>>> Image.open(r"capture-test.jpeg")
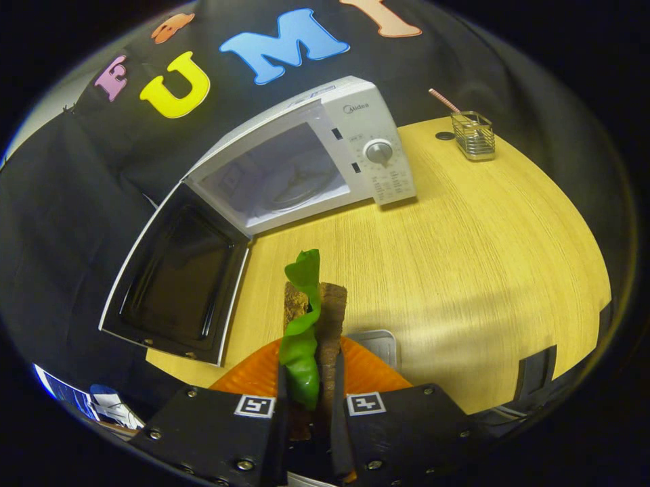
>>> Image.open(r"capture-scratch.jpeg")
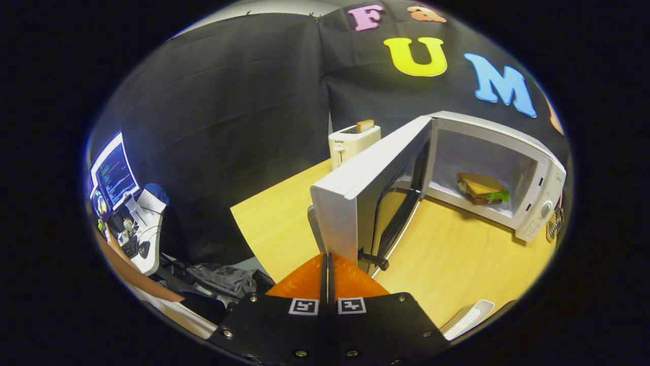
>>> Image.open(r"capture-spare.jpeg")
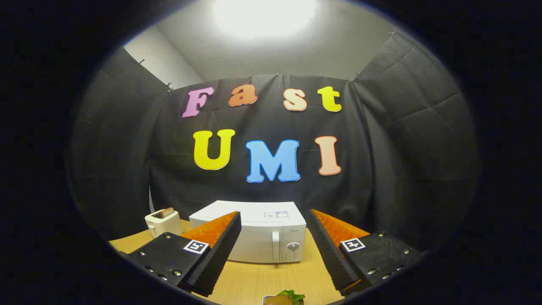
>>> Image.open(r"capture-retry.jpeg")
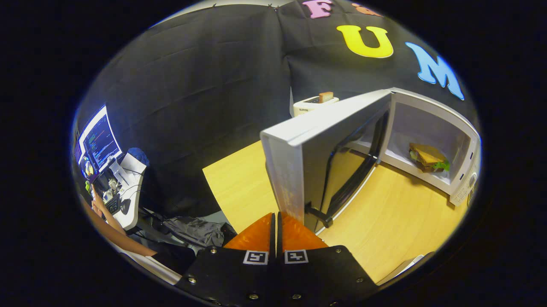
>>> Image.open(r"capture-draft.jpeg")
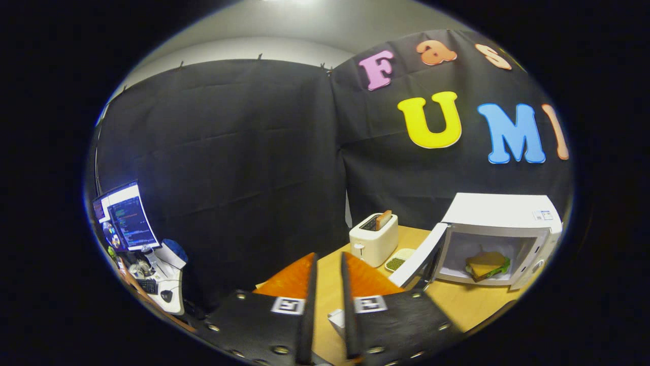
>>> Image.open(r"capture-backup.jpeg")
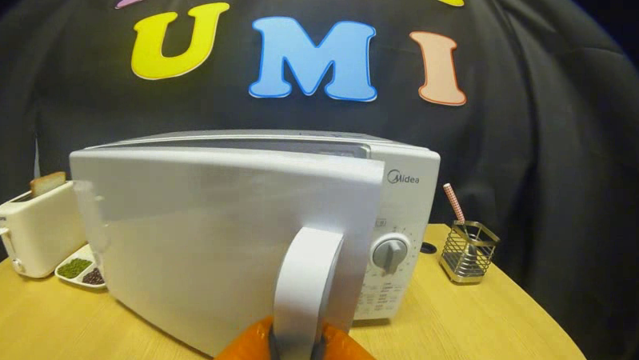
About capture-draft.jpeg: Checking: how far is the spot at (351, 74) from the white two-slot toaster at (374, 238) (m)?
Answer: 1.218
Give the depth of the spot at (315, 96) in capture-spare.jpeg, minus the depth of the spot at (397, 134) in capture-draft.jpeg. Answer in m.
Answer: 0.204
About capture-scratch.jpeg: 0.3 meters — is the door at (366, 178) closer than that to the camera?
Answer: yep
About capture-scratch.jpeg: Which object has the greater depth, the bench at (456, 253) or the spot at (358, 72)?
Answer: spot at (358, 72)
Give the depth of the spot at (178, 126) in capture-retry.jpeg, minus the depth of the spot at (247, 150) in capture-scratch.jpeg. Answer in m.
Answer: -0.147
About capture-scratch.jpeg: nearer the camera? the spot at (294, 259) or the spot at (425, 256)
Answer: spot at (425, 256)
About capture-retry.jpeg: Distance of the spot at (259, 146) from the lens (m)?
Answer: 0.573
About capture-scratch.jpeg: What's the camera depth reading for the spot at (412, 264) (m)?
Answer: 0.258
